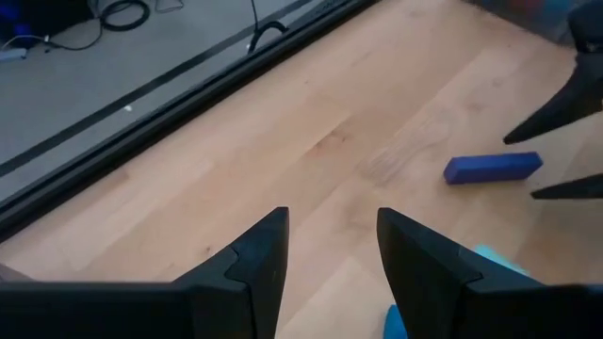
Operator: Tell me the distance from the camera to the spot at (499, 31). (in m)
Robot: about 0.399 metres
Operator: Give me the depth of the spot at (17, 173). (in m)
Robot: about 1.280 metres
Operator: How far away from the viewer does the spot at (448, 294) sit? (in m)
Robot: about 0.063 metres
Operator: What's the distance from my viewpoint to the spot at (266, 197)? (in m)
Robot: about 0.269 metres
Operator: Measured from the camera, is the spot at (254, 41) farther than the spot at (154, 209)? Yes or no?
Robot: yes
